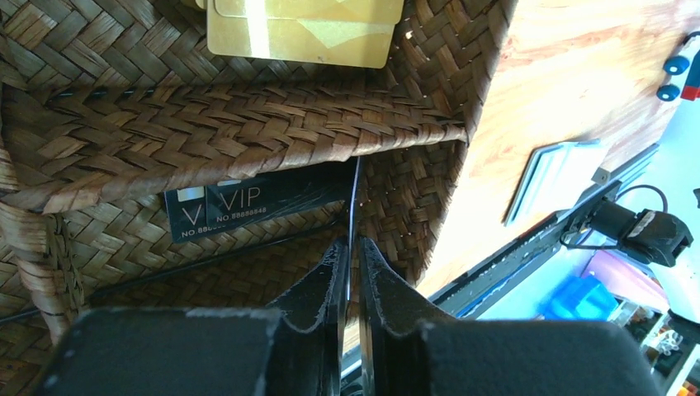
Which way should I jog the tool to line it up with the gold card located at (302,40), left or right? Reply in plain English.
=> Measured against the claw, the gold card located at (302,40) lies left.
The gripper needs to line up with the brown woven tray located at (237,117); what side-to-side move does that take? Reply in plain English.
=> Centering the tool tip on the brown woven tray located at (237,117) calls for a sideways translation of 4.0 centimetres left.
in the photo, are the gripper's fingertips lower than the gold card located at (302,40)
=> Yes.
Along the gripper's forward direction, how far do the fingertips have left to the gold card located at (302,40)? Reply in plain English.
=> Counting only the direction the gripper points, the gold card located at (302,40) is ahead of the jaw tips by 5.9 centimetres.
